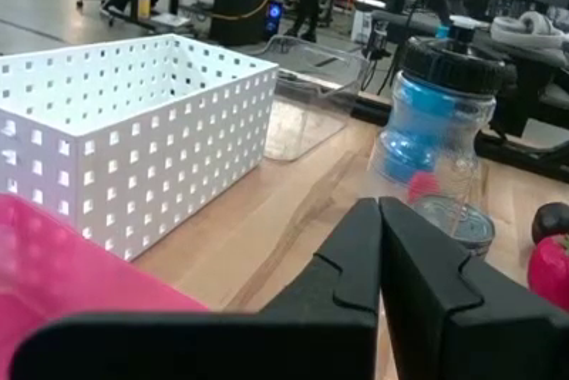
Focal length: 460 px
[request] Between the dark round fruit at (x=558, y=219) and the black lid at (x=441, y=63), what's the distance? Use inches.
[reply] 12 inches
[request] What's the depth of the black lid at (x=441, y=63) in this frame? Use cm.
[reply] 28 centimetres
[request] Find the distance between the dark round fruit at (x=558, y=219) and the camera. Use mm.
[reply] 478 millimetres
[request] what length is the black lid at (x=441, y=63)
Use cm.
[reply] 6 centimetres
